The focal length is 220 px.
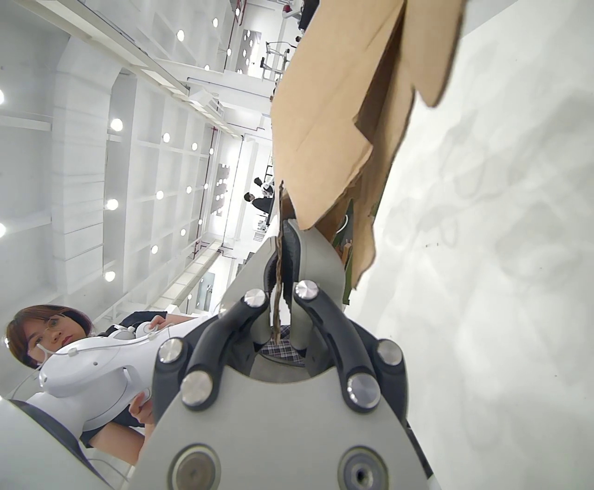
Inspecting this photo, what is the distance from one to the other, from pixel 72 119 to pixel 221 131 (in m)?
3.886

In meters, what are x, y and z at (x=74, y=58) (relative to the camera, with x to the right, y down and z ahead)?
(-3.349, -2.649, 3.043)

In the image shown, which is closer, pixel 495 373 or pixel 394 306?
pixel 495 373

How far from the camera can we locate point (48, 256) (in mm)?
3290

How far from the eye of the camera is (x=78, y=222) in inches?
138.66

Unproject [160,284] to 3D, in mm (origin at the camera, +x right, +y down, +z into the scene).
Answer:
(-3359, 1360, 5593)

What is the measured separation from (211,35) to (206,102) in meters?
2.067

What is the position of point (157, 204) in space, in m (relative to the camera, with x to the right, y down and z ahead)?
(-3.200, -0.627, 5.210)

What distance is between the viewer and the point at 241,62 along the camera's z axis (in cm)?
593.0

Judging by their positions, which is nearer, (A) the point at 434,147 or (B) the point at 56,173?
(A) the point at 434,147

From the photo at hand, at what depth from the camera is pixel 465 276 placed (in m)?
0.268

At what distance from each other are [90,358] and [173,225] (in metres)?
6.247

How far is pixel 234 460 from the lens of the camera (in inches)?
1.78

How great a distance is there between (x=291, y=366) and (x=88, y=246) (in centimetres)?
471.7

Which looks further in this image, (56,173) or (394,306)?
(56,173)

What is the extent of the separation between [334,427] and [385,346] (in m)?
0.030

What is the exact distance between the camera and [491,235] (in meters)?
0.245

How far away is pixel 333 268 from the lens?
9.4 cm

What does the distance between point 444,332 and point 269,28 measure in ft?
25.612

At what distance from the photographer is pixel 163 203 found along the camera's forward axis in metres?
5.399

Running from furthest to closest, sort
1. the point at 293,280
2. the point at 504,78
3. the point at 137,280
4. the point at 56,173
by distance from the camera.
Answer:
the point at 137,280
the point at 56,173
the point at 504,78
the point at 293,280

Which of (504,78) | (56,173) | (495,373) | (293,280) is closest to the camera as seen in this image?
(293,280)

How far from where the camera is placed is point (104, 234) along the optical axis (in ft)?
13.551
